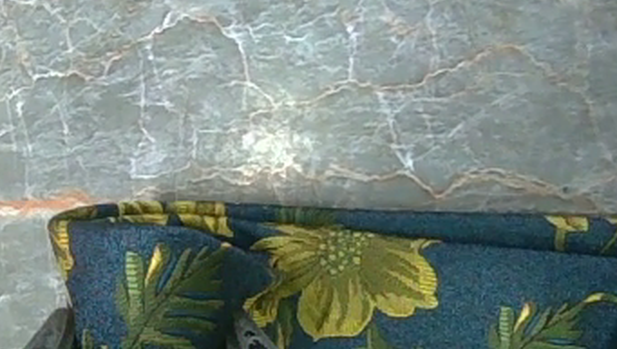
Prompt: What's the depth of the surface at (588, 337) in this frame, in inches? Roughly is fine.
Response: around 7 in

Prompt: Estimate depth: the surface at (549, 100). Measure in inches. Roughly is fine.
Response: around 7 in

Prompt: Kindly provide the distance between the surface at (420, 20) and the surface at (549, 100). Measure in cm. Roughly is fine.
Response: around 3 cm

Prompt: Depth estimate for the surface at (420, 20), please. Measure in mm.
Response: around 176 mm

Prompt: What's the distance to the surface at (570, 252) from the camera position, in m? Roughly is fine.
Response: around 0.17 m

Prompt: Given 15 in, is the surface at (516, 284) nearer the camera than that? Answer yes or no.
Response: yes

